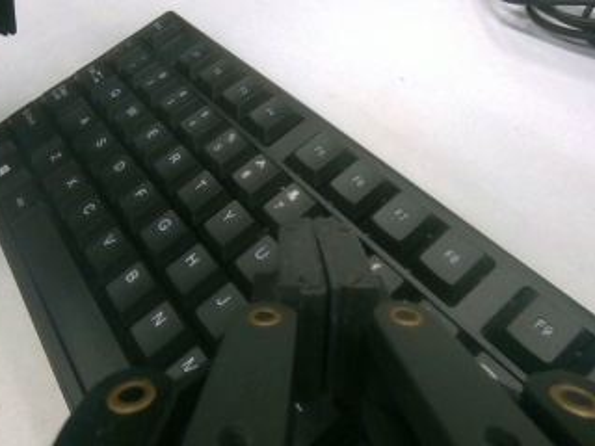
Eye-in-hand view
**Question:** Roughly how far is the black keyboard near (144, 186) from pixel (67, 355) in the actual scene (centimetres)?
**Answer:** 6.4 cm

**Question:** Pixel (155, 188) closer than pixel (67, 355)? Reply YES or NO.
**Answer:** NO

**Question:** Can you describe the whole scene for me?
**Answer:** A black keyboard with white lettering lies diagonally on a white surface. A dark gripper with brass-coloured fittings reaches in from the bottom, covering some of the keys. Some dark cable is visible in the top right corner.

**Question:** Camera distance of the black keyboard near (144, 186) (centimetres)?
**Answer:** 15.0 cm

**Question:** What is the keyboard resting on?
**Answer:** A white surface.

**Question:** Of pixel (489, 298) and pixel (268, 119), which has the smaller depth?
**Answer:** Pixel (489, 298)

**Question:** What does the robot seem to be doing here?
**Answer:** The gripper is held over the keyboard with its fingers closed, perhaps to press a key.

